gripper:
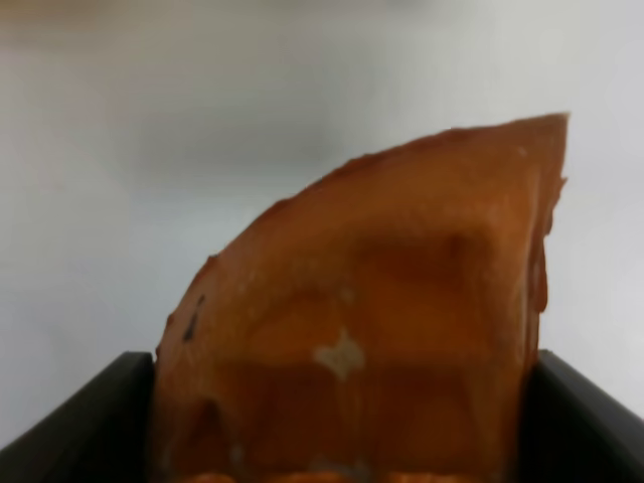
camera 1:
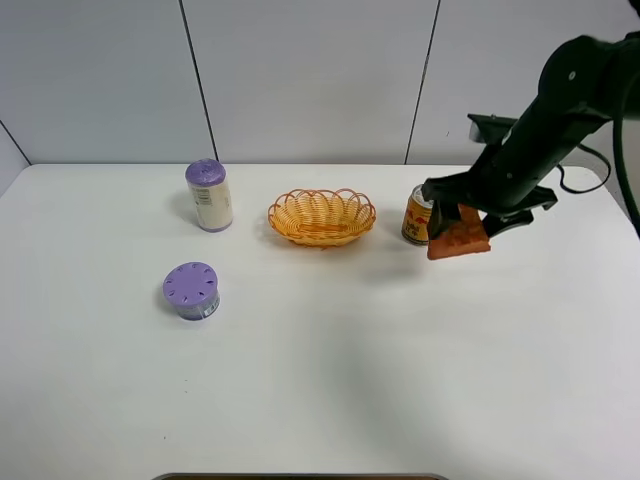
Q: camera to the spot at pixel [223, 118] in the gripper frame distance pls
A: 23.8 cm
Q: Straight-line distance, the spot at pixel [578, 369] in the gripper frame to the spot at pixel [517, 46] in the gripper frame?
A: 12.5 cm
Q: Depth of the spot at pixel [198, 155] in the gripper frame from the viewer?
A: 24.4 cm
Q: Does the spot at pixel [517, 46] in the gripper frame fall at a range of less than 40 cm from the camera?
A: yes
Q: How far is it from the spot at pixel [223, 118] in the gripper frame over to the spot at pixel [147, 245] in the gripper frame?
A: 6.5 cm
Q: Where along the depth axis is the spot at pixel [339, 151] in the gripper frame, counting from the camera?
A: 23.4 cm
